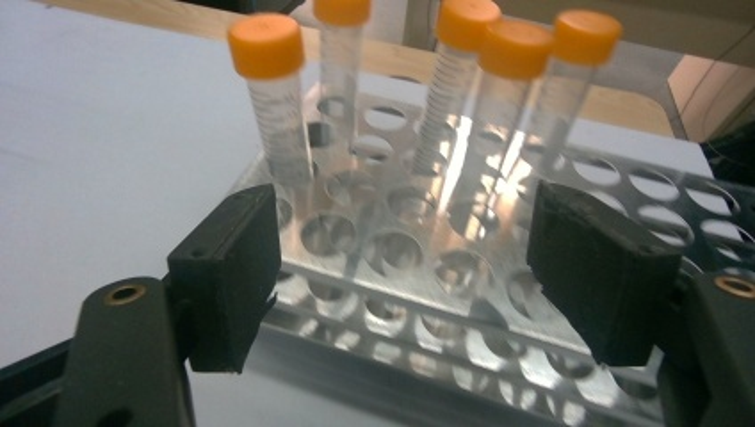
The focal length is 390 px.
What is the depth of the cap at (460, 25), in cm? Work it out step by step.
Real size ≈ 1.7 cm
Endpoints: (437, 25), (487, 25)
Size in pixels = 487 - 437 = 50 px
Distance = focal length × real size / size in pixels = 390 × 1.7 / 50 = 13.3 cm
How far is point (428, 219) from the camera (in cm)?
13.6
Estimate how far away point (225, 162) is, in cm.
25.2
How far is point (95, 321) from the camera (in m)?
0.061
